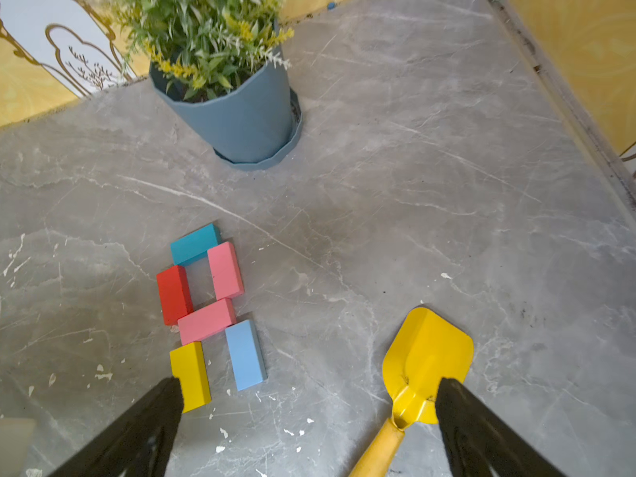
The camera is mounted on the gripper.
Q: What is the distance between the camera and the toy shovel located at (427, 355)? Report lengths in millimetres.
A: 253 millimetres
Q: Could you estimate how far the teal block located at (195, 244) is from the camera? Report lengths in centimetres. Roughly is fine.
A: 32 centimetres
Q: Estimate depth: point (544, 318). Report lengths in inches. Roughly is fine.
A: 11 inches
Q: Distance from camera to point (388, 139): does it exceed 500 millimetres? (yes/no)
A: no
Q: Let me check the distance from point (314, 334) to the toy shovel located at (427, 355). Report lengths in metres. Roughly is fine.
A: 0.11 metres
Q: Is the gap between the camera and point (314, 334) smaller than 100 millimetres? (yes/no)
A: no
